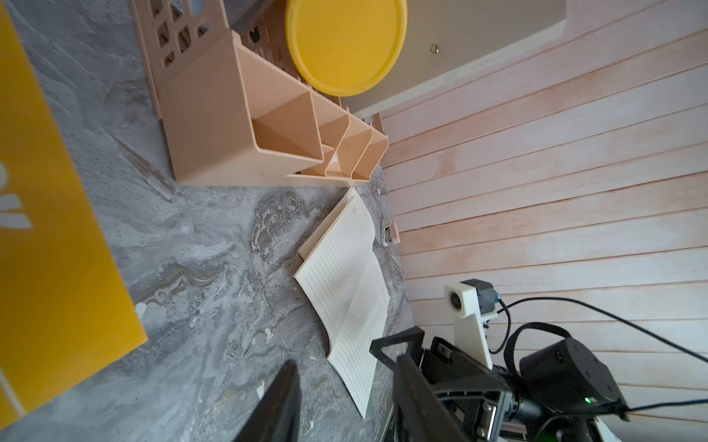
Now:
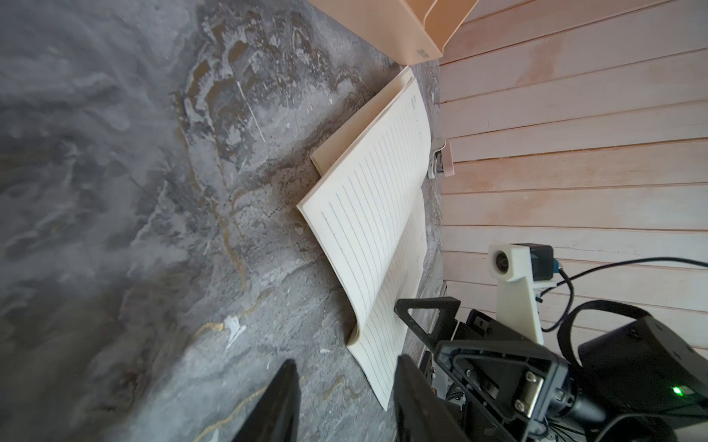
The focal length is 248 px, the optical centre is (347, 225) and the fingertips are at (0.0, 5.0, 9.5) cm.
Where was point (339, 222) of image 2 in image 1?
[314, 283]
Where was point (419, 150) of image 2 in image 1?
[362, 234]
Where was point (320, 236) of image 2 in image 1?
[306, 290]
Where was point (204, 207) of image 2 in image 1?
[257, 280]
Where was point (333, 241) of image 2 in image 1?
[312, 293]
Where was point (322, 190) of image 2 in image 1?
[304, 267]
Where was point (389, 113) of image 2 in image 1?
[340, 219]
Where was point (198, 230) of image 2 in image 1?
[256, 290]
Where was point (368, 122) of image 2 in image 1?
[327, 227]
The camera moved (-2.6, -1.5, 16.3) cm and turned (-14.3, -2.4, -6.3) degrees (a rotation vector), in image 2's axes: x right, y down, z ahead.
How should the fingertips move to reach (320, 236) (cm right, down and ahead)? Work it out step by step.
Same point in image 1: (306, 290)
Lens distortion: small, but non-square pixels can throw off triangulation
Depth ≈ 12.7 cm
Right of the camera = (x - centre x) × depth / focal length = (320 - 347) × 12.7 / 248 = -1.4 cm
Down from the camera = (y - centre y) × depth / focal length = (236 - 225) × 12.7 / 248 = 0.6 cm
From the fingertips = (right, down, depth) - fingertips = (-1.4, 0.6, 12.7) - (0.0, 5.0, 9.5) = (-1.4, -4.4, 3.2) cm
Between the fingers? no
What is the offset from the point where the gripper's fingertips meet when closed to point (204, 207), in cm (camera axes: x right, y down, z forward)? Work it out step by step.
Same point in image 1: (257, 280)
Lens distortion: small
Corrected for the turn = (257, 280) rotated by (14.3, 2.4, 6.3) degrees = (268, 208)
Parallax in x = 268 - 204 = 64 px
Pixels from centre = 268 - 347 = -79 px
Depth = (focal length × move right - pixels from centre × move ahead) / parallax = (248 × (-2.6) - (-79) × 16.3) / 64 = (-644.8 - (-1287.7)) / 64 = 642.9 / 64 = 10.0 cm
Right of the camera = (x - centre x) × depth / focal length = (204 - 347) × 10.0 / 248 = -5.8 cm
Down from the camera = (y - centre y) × depth / focal length = (207 - 225) × 10.0 / 248 = -0.7 cm
From the fingertips = (right, down, depth) - fingertips = (-5.8, -0.7, 10.0) - (0.0, 5.0, 9.5) = (-5.8, -5.7, 0.5) cm
Between the fingers? no
